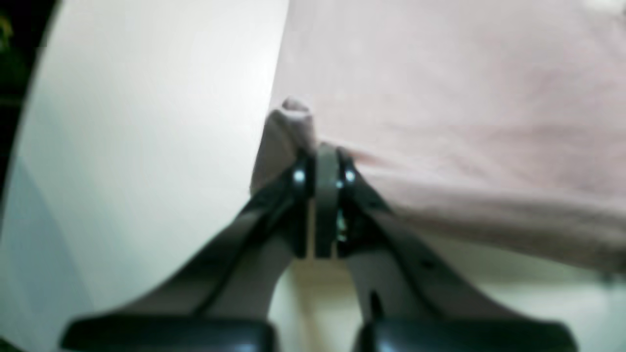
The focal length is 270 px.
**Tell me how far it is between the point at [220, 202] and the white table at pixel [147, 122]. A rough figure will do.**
The distance separating the point at [220, 202] and the white table at pixel [147, 122] is roughly 12 cm.

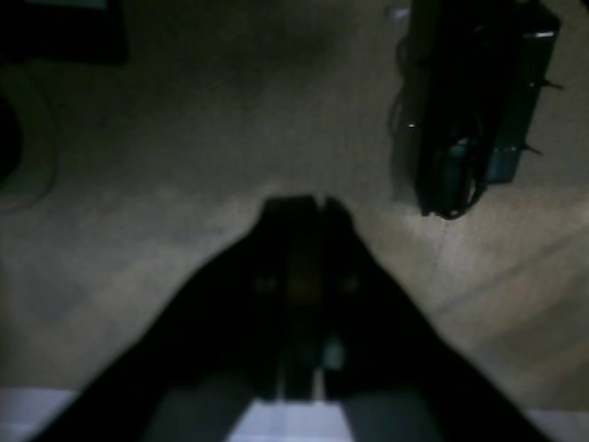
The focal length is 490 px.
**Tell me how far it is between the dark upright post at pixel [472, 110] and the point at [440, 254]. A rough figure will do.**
The distance separating the dark upright post at pixel [472, 110] and the point at [440, 254] is roughly 27 cm.

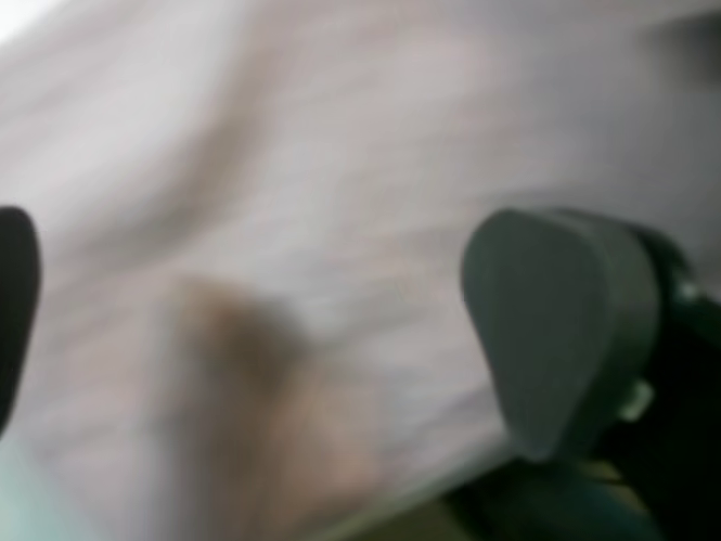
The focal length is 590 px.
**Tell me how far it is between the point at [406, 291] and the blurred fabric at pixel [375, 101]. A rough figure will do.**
The distance separating the point at [406, 291] and the blurred fabric at pixel [375, 101] is roughly 6 cm.

